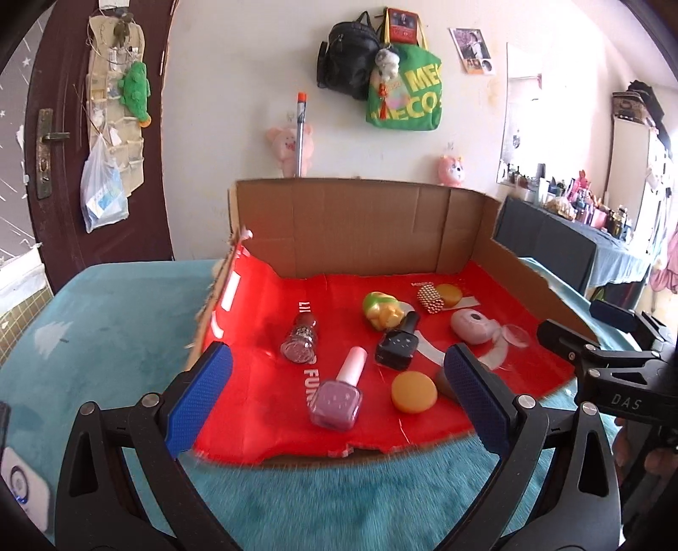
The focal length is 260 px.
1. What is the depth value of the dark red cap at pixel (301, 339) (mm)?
220
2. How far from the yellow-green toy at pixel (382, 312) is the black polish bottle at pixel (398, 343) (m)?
0.041
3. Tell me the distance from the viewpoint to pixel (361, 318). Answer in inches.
11.2
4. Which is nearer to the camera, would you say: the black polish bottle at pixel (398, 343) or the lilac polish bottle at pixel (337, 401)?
lilac polish bottle
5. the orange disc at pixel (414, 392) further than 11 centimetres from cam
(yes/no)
yes
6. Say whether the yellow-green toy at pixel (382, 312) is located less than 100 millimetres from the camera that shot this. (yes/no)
no
